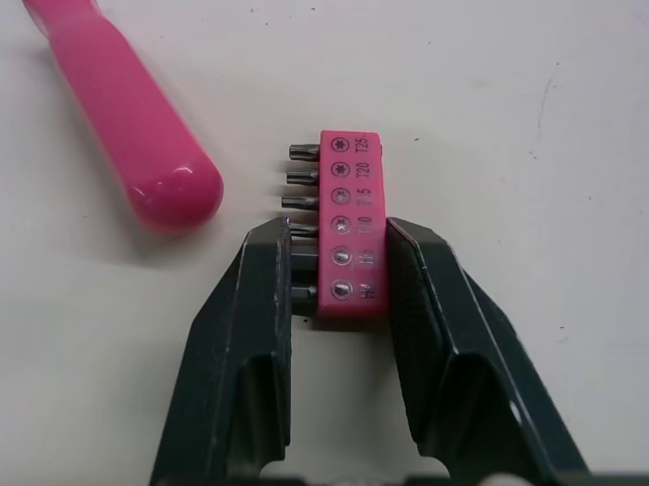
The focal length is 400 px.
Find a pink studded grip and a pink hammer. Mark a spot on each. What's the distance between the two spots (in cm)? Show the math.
Pink studded grip: at (352, 277), depth: about 8.7 cm
Pink hammer: at (172, 181), depth: about 8.8 cm
Gap across the image: about 4.5 cm
Depth gap = 8.8 - 8.7 = 0.1 cm
Distance = sqrt(gap across the image^2 + depth gap^2) = sqrt(4.5^2 + 0.1^2) = 4.5 cm
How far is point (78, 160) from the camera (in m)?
0.108
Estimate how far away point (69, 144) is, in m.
0.110
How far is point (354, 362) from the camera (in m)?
0.087
